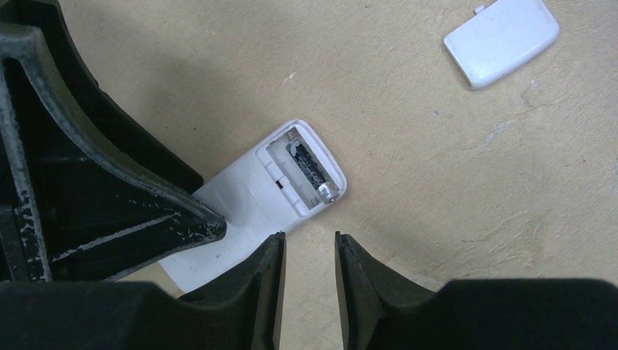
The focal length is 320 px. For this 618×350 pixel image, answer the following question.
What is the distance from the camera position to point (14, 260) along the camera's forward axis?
0.351 feet

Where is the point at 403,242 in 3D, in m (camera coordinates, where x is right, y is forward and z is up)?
(0.055, 0.198, -0.039)

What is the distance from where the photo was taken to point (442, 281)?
0.20m

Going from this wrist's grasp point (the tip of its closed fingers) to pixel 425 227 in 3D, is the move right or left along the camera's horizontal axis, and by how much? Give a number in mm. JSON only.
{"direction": "right", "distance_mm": 70}

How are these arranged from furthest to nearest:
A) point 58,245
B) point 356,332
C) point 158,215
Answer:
point 158,215 → point 58,245 → point 356,332

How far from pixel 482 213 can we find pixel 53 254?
20.9cm

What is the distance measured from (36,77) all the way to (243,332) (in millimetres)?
88

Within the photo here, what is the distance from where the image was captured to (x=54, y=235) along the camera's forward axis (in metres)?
0.12

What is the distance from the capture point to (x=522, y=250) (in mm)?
187

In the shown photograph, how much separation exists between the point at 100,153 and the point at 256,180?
8.9 cm

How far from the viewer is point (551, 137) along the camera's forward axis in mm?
175

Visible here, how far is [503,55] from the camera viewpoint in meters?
0.17

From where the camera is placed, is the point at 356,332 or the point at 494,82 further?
the point at 494,82

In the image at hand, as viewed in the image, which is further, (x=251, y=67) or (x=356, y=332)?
(x=251, y=67)

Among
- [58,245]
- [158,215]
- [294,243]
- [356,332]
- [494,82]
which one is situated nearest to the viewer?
[356,332]

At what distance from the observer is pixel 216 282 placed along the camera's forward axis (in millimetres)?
84

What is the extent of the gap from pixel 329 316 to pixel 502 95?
173 millimetres

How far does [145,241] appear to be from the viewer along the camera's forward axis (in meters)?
0.15

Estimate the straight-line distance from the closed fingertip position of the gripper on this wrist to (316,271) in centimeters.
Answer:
7.1

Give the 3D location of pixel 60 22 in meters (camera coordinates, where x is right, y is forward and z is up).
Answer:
(-0.108, 0.132, 0.067)

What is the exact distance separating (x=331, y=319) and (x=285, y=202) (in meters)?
0.09

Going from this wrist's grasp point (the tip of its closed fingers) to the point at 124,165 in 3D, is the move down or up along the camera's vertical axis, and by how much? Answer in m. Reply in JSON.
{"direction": "up", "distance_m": 0.031}

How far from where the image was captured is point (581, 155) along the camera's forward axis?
17.4 centimetres

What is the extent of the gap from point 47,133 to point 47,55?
23mm

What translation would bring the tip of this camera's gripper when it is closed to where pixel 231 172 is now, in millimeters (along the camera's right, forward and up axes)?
(-48, 41, 30)

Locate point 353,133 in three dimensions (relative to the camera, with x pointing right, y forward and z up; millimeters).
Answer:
(23, 191, 27)

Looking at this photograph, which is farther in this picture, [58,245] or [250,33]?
[250,33]
